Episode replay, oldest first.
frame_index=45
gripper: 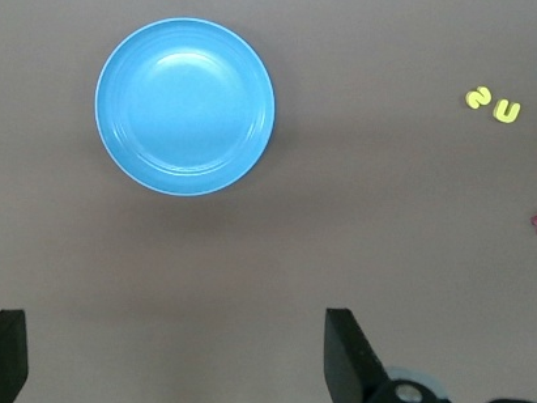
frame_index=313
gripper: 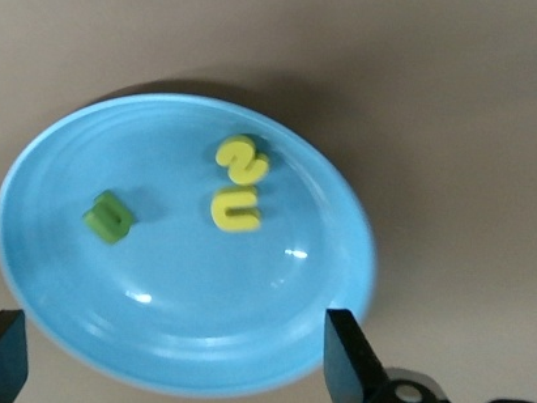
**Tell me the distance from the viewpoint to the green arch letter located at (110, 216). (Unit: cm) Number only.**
26.0

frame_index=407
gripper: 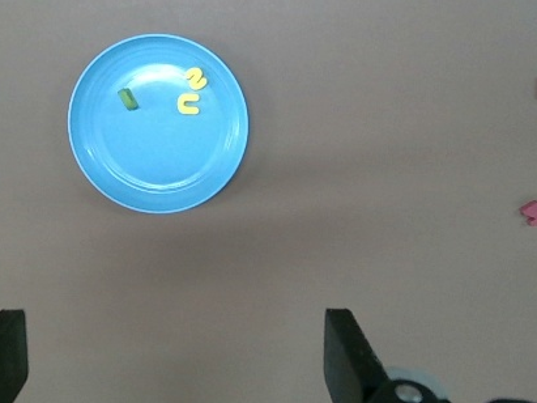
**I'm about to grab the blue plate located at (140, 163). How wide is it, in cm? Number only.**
19.7

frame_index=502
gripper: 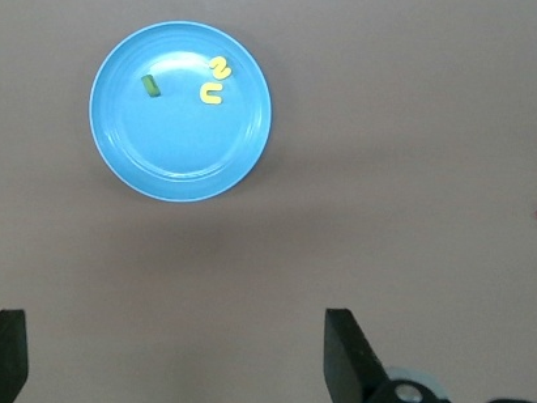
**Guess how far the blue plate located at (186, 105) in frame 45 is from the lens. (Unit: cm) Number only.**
57.1

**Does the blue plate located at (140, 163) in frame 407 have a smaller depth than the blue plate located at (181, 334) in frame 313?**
No

